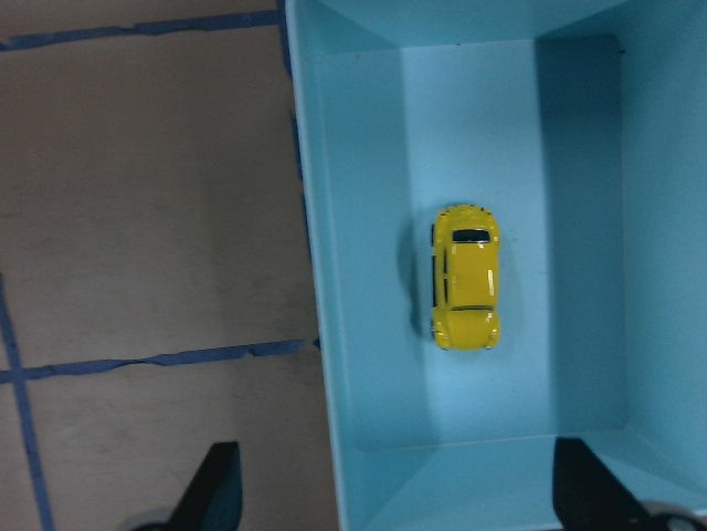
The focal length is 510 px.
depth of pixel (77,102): 36.4 centimeters
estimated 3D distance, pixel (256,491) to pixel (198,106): 29.8 centimeters
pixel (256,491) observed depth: 40.6 centimeters
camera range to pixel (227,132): 36.8 centimeters
